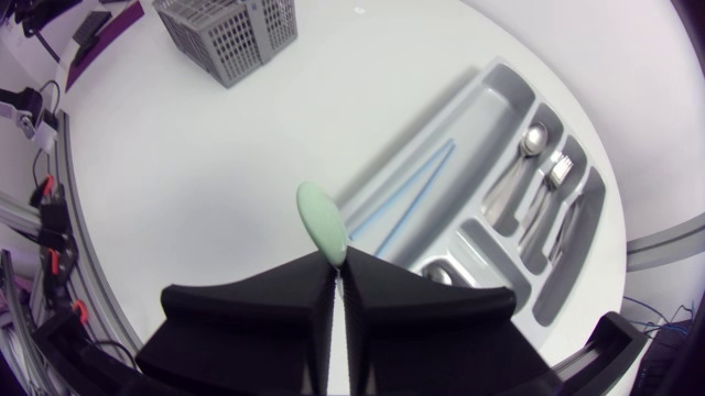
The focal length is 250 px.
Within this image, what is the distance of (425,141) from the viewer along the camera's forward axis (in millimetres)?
244

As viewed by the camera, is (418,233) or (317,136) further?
(317,136)

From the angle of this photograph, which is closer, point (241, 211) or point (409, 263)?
point (409, 263)

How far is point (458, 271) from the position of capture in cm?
20.8

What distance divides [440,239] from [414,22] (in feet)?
1.273

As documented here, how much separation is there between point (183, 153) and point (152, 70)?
234mm

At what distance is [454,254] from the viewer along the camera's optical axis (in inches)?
9.47

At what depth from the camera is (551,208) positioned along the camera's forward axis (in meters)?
0.263

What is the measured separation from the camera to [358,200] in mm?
230

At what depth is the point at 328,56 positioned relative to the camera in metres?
0.337

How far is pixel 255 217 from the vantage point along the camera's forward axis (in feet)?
0.856

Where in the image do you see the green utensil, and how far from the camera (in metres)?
(321, 223), 0.080 metres

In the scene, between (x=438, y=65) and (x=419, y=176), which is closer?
(x=419, y=176)

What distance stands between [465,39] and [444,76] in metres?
0.140

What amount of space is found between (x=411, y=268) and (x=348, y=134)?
6.64 inches

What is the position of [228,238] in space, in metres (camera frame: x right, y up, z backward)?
(-0.126, -0.058, -0.252)

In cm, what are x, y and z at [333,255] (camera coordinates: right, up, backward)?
(-0.3, -2.3, -7.9)

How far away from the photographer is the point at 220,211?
0.857 ft
